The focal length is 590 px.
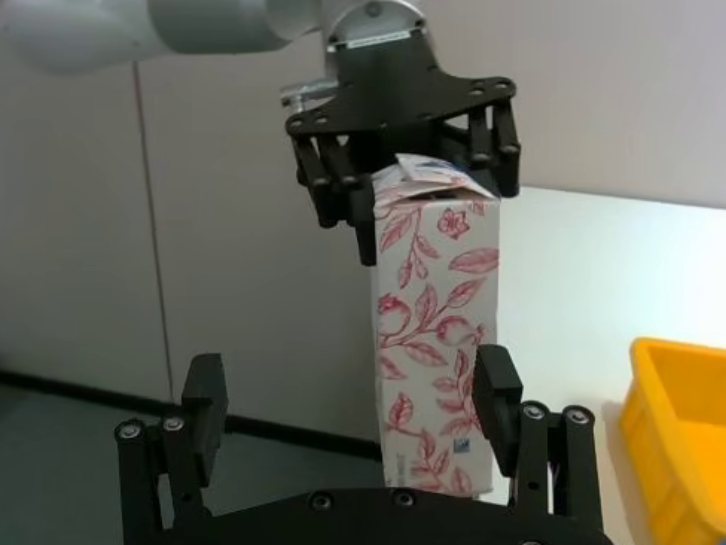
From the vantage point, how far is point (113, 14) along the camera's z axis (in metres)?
0.458

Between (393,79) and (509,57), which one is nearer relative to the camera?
(393,79)

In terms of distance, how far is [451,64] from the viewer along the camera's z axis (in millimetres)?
844

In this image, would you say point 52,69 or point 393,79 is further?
point 52,69

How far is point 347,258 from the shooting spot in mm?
988

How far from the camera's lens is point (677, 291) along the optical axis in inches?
25.42

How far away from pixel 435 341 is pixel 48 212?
41.61 inches

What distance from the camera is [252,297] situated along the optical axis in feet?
3.482

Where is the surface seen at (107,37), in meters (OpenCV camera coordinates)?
(-0.208, -0.191, 0.470)

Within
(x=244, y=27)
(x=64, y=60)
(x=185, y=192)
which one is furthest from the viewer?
(x=185, y=192)

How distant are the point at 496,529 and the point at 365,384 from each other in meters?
1.020

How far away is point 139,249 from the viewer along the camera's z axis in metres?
1.048

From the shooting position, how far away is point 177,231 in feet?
3.334

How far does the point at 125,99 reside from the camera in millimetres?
908

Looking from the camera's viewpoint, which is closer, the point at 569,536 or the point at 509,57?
the point at 569,536

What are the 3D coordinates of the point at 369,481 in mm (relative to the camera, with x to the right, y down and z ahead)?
(13, 423, 1165)

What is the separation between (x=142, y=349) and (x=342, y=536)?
1159 mm

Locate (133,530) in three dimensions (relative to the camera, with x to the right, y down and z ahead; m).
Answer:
(-0.050, 0.056, 0.120)

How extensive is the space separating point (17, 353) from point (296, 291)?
0.701 meters

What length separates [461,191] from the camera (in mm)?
169

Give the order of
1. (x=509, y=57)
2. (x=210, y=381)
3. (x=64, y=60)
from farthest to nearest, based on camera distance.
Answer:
(x=509, y=57) → (x=64, y=60) → (x=210, y=381)

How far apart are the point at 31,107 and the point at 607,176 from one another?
0.912 meters

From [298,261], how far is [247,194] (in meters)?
0.142
